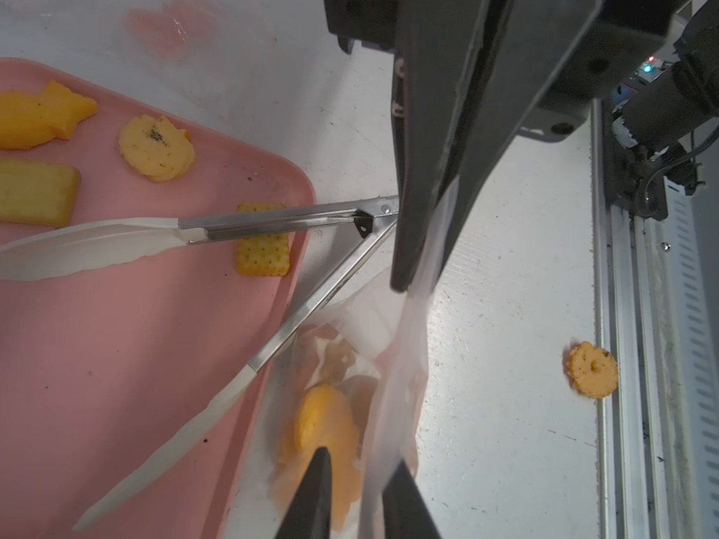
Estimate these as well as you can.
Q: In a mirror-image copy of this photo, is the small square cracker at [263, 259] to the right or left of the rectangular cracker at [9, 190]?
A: left
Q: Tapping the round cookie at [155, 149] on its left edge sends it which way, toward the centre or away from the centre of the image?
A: toward the centre
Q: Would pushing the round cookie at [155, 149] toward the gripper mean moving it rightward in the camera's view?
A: yes
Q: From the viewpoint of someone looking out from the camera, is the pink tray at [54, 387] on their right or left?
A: left
